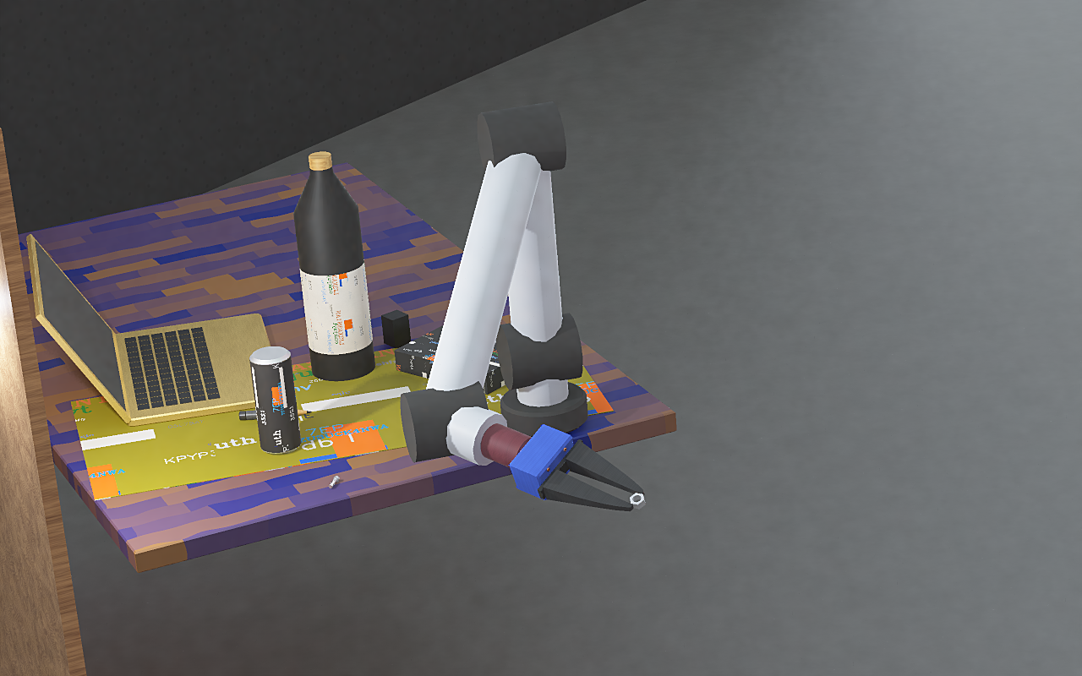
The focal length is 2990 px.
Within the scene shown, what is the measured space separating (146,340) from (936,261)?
238.4 centimetres

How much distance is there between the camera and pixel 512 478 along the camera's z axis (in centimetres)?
537.0

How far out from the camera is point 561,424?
384.9 centimetres

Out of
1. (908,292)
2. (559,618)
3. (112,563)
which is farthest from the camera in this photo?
(908,292)

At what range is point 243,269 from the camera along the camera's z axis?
450.4 cm

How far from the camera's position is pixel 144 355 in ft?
13.730

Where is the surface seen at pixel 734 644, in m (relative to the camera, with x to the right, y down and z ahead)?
(0.306, 0.486, 4.740)

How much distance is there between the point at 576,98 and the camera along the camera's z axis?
735.4 cm

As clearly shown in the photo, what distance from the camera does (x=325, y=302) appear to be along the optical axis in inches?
158.81

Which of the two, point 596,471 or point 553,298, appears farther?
point 553,298

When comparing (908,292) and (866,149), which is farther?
(866,149)

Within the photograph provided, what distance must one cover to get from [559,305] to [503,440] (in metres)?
0.328

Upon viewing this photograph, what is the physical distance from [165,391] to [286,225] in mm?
667

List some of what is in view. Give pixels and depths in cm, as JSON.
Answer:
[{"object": "laptop", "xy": [150, 357], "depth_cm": 417.3}, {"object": "block", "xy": [396, 329], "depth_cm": 416.1}]

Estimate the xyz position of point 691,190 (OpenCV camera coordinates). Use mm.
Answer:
(337, -330, 6683)

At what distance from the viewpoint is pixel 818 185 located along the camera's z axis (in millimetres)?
6649

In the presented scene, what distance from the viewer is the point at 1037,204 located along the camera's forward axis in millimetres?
6432

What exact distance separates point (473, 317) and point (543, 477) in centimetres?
24.4
